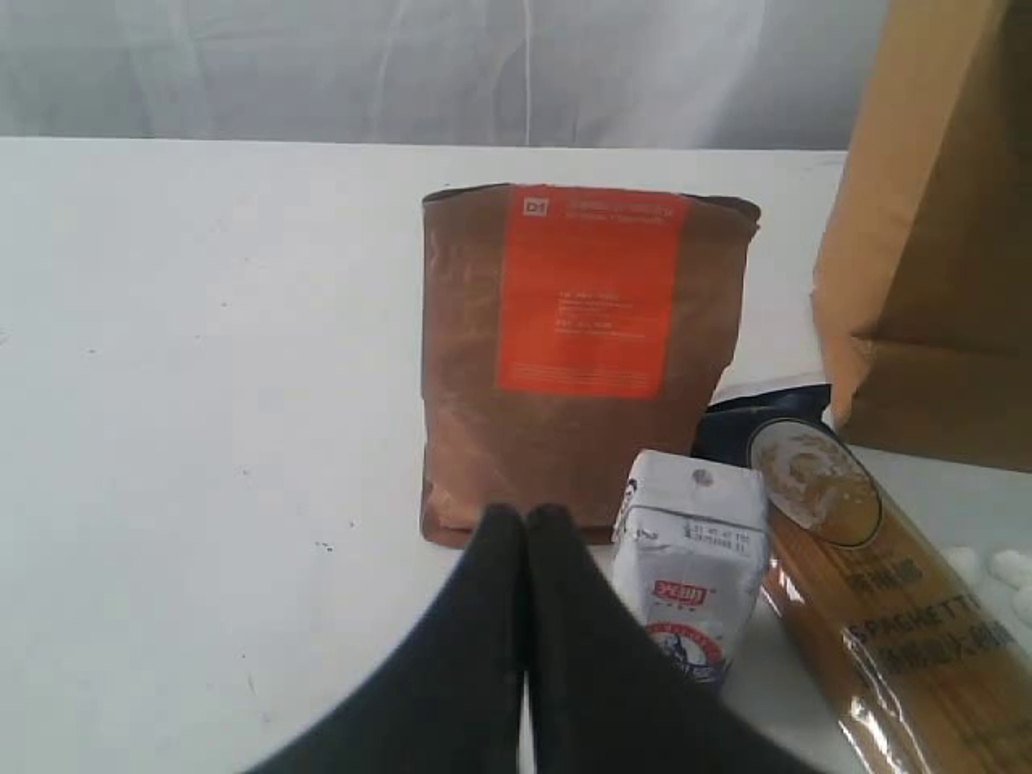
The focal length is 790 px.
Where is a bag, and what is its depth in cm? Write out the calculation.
Position in the image: (582, 307)
Opposite edges: (422, 364), (722, 367)
Apparent size = sqrt((722 - 422)**2 + (367 - 364)**2) = 300 px
Actual size ~ 11.9 cm
Depth = focal length * actual size / apparent size = 790 * 11.9 / 300 = 31.3 cm
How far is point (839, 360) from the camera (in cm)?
42.6
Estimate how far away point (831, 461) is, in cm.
37.7
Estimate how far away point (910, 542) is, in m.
0.35
